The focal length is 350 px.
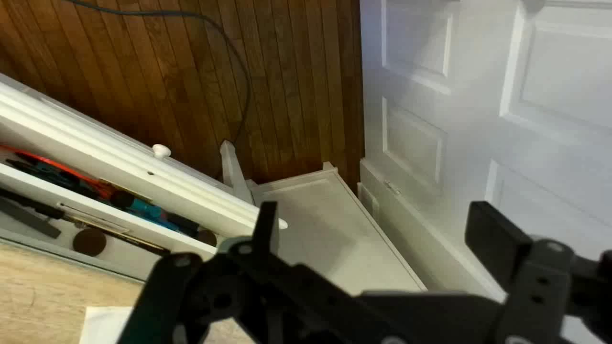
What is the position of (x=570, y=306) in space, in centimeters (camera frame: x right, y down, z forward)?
(8.4, 4.3, 11.3)

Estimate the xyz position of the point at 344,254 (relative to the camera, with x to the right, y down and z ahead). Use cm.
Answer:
(10.3, 23.0, 100.6)

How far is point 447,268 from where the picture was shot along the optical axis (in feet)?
3.476

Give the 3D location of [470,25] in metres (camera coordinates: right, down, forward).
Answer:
(0.328, -0.302, 0.713)

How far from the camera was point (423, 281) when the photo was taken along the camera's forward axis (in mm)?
1230

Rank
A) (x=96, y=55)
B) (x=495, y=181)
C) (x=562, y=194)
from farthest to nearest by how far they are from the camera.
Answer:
(x=96, y=55) > (x=495, y=181) > (x=562, y=194)

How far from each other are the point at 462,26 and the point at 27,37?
116.2 cm

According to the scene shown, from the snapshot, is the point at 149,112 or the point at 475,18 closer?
the point at 475,18

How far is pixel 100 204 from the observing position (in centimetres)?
47.8

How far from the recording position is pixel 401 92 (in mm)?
1054

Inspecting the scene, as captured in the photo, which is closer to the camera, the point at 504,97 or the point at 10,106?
the point at 10,106

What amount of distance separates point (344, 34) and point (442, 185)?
635 millimetres

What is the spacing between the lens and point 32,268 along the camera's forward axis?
40.2 centimetres

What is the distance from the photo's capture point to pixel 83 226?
566 millimetres

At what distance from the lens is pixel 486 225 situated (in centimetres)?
14.3

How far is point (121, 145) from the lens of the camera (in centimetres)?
47.2

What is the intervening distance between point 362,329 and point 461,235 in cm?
96.9

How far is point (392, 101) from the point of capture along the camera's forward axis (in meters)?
1.121

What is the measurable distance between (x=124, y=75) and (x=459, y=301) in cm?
125.0

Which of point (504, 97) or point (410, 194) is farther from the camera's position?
point (410, 194)

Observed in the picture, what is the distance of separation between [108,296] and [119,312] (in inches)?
1.05

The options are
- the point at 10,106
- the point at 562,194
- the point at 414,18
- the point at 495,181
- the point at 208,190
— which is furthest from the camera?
the point at 414,18

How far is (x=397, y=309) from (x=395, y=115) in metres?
1.095
